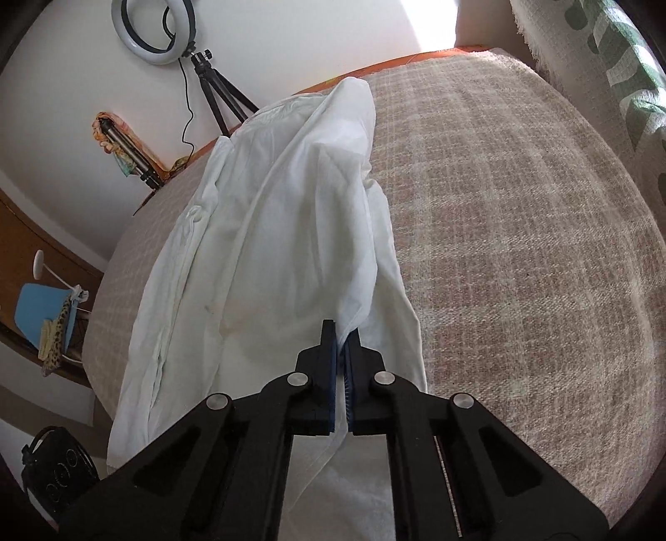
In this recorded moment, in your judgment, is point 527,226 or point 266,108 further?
point 266,108

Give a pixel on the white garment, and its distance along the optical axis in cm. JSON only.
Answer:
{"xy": [266, 249], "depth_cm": 15.6}

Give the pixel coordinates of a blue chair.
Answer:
(46, 312)

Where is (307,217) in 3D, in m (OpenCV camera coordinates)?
(-0.016, -0.026, 0.148)

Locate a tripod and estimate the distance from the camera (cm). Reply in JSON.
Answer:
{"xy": [202, 68], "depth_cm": 32.9}

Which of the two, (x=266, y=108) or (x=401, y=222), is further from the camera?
(x=266, y=108)

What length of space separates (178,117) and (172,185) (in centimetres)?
18.3

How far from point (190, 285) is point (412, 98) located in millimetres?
315

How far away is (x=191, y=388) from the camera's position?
166mm

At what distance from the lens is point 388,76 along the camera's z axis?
0.300 metres

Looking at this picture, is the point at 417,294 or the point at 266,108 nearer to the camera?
the point at 417,294

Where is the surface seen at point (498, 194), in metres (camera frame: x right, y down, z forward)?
(0.108, -0.045, 0.141)

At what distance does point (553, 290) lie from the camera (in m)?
0.098

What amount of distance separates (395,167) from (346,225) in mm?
101

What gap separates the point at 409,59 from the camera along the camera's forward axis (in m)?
0.334

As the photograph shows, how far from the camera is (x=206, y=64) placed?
330 mm

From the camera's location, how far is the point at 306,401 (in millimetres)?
71

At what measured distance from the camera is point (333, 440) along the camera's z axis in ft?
0.330

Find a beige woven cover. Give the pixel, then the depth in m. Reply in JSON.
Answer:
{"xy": [520, 249], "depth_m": 0.118}

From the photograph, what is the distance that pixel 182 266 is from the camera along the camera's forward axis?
0.758 feet

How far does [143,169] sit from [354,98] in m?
0.711

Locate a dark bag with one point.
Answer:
(58, 470)
